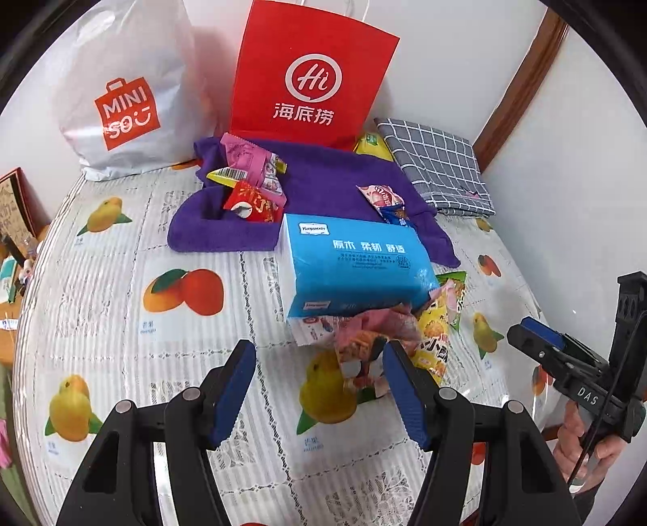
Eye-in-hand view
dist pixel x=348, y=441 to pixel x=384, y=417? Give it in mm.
about 41 millimetres
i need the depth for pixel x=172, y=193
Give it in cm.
about 27.5 centimetres
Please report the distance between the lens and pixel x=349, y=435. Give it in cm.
about 17.9 centimetres
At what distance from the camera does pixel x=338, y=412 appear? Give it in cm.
about 19.0 centimetres
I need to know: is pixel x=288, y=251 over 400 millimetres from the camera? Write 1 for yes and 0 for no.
0
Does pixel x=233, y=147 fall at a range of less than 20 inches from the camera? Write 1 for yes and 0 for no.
1
